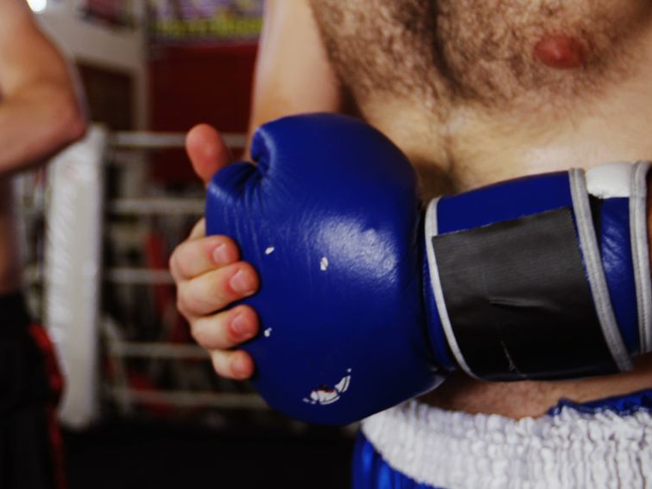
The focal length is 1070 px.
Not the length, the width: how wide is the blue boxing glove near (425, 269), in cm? My estimate is 17.2 cm.
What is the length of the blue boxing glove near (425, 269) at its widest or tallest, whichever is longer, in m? 0.318 m end to end.
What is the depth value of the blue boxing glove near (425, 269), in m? The depth is 0.763 m.
